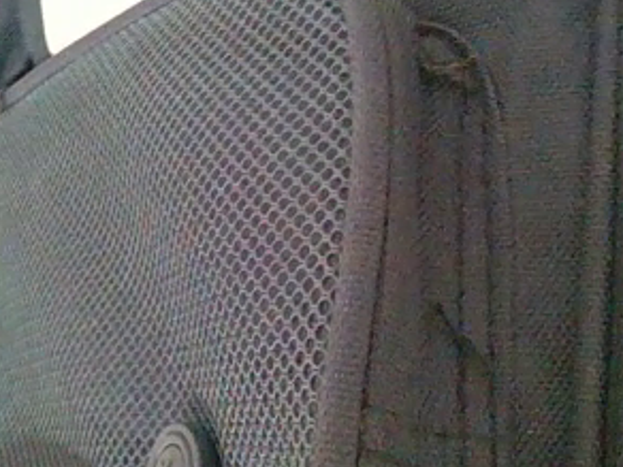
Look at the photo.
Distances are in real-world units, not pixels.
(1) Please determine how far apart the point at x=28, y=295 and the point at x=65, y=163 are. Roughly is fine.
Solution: 1 inch
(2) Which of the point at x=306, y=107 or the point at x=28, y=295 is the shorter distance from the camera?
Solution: The point at x=306, y=107
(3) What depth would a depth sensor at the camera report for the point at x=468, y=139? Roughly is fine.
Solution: 5 inches
